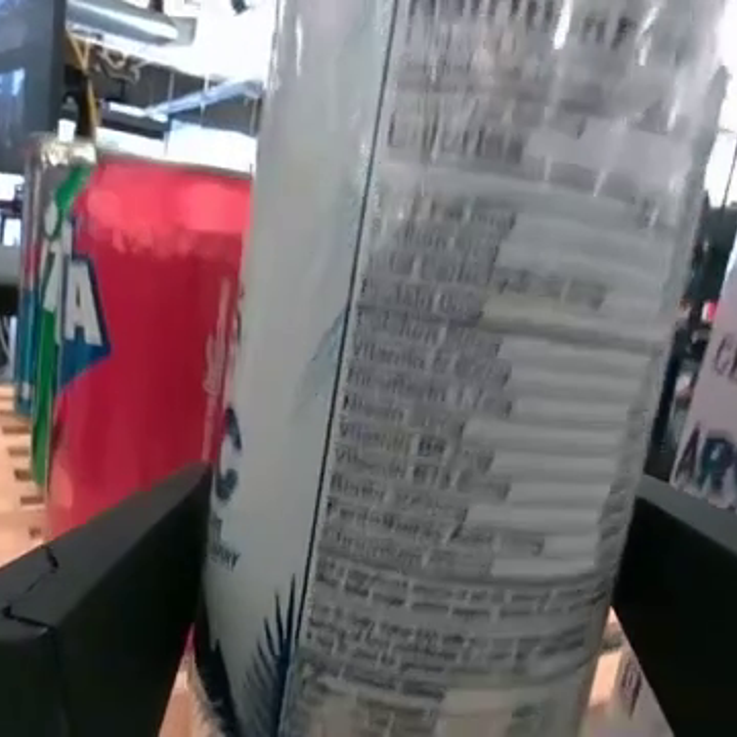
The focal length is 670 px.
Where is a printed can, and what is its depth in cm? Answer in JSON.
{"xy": [478, 195], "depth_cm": 6.4}
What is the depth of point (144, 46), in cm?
428.8
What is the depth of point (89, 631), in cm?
6.6
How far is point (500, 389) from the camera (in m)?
0.07
